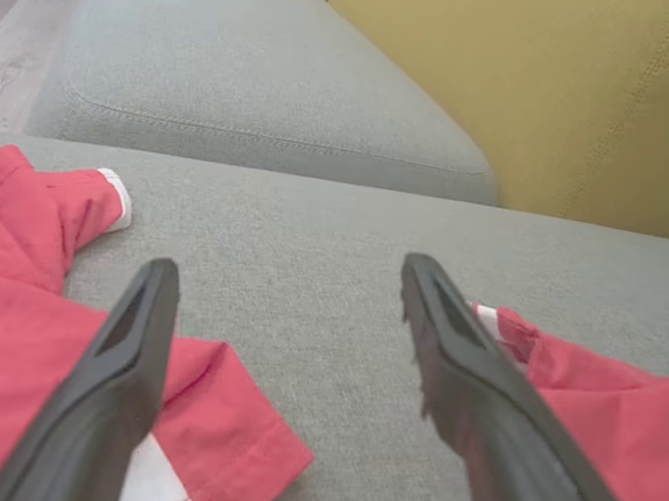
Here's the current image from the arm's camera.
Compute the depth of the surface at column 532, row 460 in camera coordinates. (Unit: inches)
About 2.7 in.
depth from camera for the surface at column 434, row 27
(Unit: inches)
Maybe 39.8 in.
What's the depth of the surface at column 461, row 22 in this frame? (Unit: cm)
Looks like 93.0 cm.
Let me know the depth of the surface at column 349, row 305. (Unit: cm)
Looks like 30.8 cm.
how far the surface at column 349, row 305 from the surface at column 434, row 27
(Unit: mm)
~840 mm
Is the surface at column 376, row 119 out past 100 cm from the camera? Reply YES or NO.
NO.
